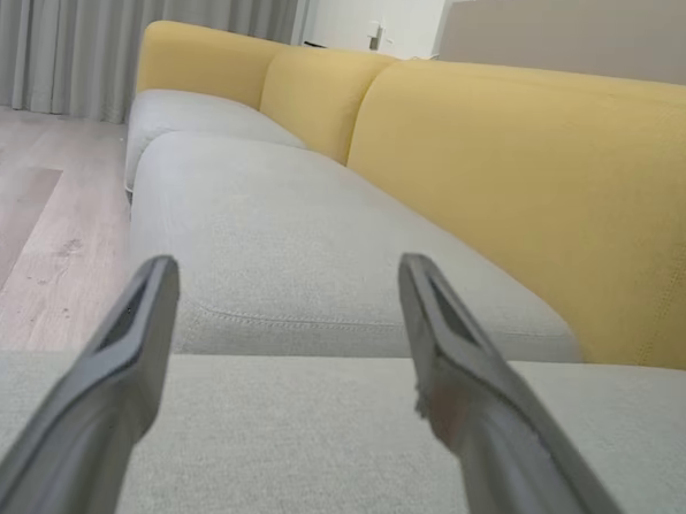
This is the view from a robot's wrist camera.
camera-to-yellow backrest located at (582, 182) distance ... 87 cm
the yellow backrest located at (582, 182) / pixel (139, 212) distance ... 76 cm
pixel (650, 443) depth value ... 45 cm
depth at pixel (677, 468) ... 42 cm
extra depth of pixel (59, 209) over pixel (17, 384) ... 135 cm
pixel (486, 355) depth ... 9 cm
